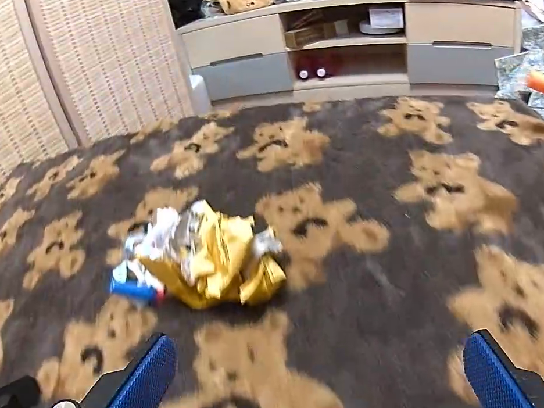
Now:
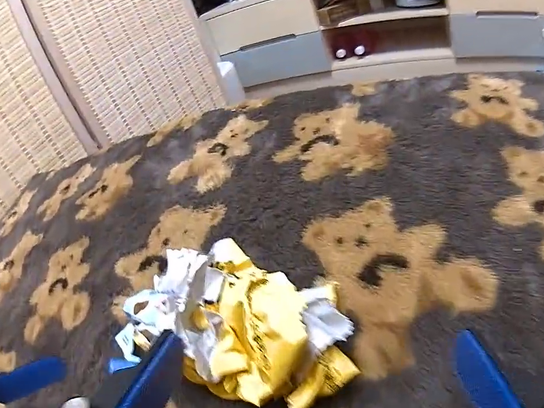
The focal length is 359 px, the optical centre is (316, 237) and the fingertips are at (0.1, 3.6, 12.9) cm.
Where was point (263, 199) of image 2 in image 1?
[227, 183]
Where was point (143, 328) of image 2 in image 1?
[137, 260]
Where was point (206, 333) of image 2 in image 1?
[186, 253]
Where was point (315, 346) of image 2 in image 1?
[258, 250]
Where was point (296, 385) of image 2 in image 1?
[244, 279]
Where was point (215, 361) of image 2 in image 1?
[193, 266]
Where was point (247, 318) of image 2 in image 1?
[217, 234]
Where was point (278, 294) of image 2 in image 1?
[238, 221]
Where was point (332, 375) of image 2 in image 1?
[268, 273]
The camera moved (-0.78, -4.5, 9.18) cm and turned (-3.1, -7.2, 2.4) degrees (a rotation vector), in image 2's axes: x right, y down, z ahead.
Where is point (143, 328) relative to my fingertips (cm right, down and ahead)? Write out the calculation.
Match in image 1: (137, 260)
Lens distortion: too large to triangulate
Depth by eye: about 18.6 cm
Right of the camera: about -10.0 cm
Down from the camera: about 5.3 cm
Offset = (right, down, depth) - fingertips = (-10.0, 5.3, 18.6) - (0.1, 3.6, 12.9) = (-10.1, 1.7, 5.7) cm
Between the fingers? no
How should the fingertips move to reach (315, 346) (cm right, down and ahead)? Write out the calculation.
Match in image 1: (258, 250)
Lens distortion: small
Without the rotation = (258, 250) rotated by (3.1, 7.2, -2.4) degrees = (304, 232)
Parallax in y = 232 - 346 = -114 px
Pixels from centre = 232 - 237 = -5 px
Depth = (focal length * move down - pixels from centre * move ahead) / parallax = (359 * (-4.5) - (-5) * 9.18) / (-114) = (-1615.5 - (-45.9)) / (-114) = -1569.6 / (-114) = 13.8 cm
Right of the camera: about 0.0 cm
Down from the camera: about 4.4 cm
Offset = (right, down, depth) - fingertips = (0.0, 4.4, 13.8) - (0.1, 3.6, 12.9) = (-0.1, 0.8, 0.9) cm
Between the fingers? maybe
